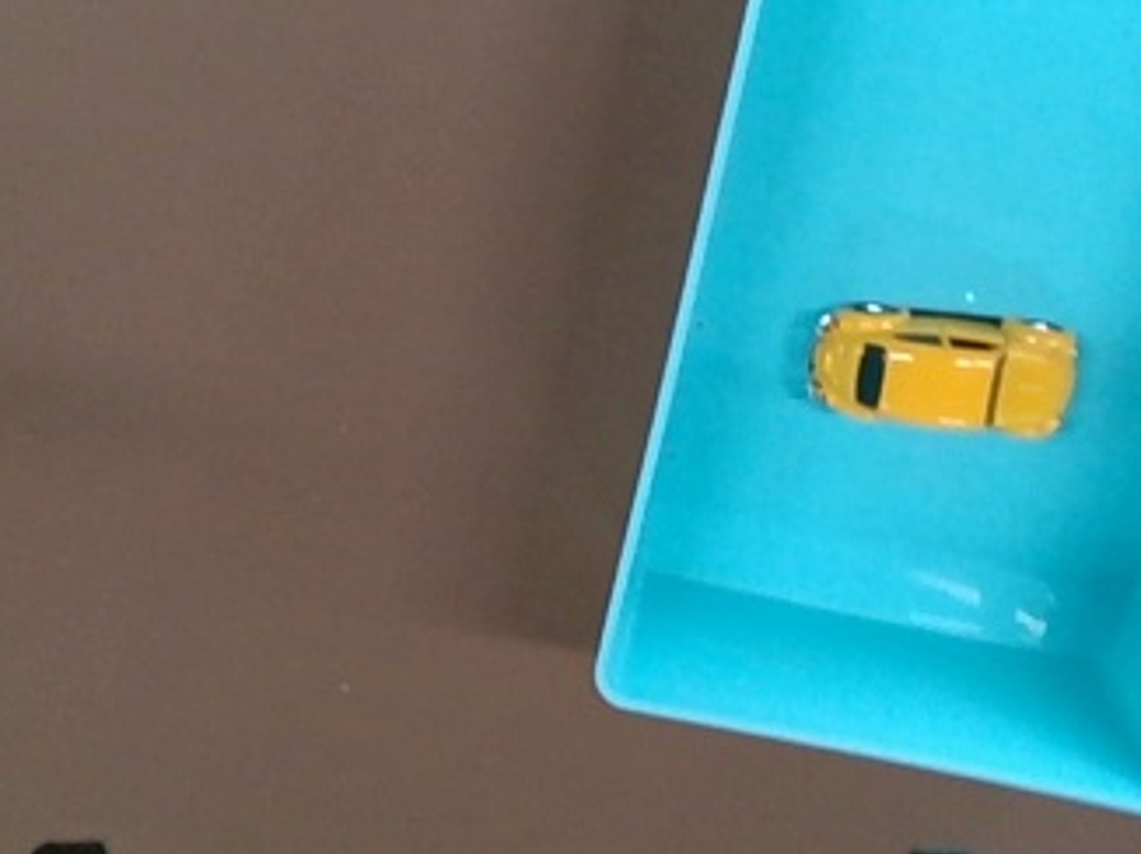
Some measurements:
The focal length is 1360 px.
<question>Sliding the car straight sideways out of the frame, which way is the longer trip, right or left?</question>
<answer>Left.</answer>
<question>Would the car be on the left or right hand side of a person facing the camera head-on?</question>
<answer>Left.</answer>
